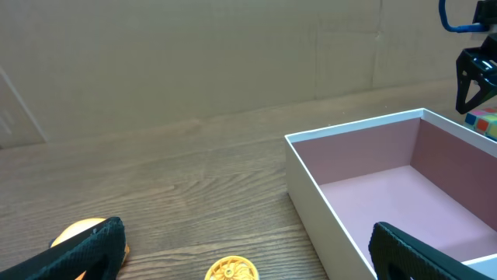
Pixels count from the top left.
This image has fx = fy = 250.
Does the multicoloured cube lie closer than 40 inches to the tips of the claw?
yes
How would you describe where the yellow disc near (234, 267) is, relative to the fingers, on all three gripper axes, in inches?
0.5 left, 5.6 down, 3.6 forward
